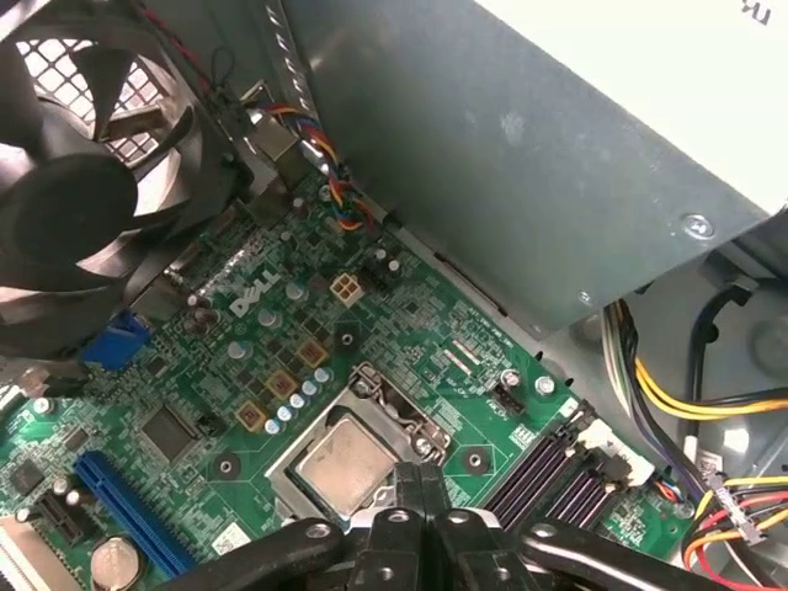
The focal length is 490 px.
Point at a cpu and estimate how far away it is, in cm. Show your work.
Pixel: (345, 463)
Endpoints: (319, 495), (373, 437)
Span in pixels = sqrt((373 - 319)**2 + (495 - 437)**2) = 79 px
Actual span ~ 3.2 cm
Distance = focal length * actual span / span in pixels = 490 * 3.2 / 79 = 19.8 cm
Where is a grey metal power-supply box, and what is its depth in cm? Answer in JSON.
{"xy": [542, 161], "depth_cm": 11.0}
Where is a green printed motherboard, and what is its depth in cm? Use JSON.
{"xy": [308, 358], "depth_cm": 21.0}
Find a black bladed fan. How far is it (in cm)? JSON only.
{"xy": [88, 171], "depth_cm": 12.3}
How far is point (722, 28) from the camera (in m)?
0.081
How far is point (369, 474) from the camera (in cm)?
20.0
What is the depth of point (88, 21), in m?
0.098
